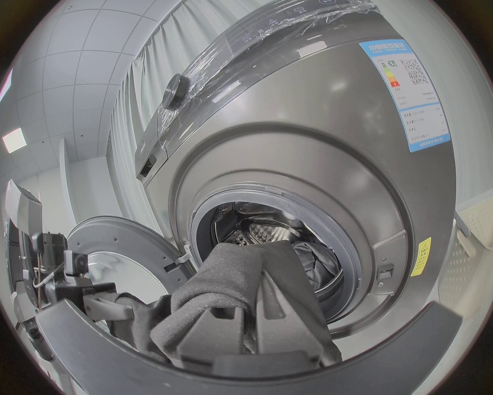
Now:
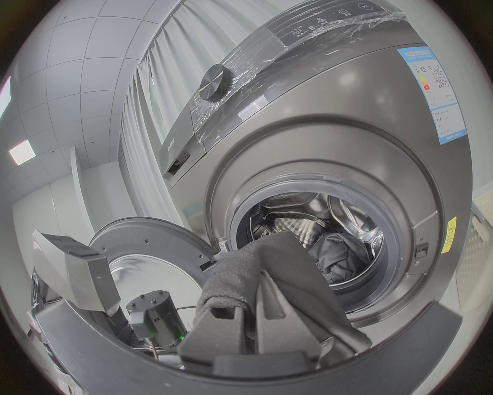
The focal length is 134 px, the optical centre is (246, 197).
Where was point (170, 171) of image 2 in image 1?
[142, 173]
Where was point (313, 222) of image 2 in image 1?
[287, 230]
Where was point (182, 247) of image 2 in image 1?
[147, 248]
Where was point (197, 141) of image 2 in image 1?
[160, 146]
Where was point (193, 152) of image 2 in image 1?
[158, 156]
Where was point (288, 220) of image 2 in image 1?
[263, 226]
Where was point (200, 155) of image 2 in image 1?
[163, 160]
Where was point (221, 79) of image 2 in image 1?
[177, 89]
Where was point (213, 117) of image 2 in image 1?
[172, 125]
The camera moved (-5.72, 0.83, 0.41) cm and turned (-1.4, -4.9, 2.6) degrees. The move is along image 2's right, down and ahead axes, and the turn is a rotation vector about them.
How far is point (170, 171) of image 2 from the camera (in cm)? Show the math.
In image 1: (142, 173)
Lens distortion: too large to triangulate
Depth by eye ≈ 32.2 cm
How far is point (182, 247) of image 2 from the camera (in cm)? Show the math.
In image 1: (147, 248)
Lens distortion: too large to triangulate
Depth by eye ≈ 27.2 cm
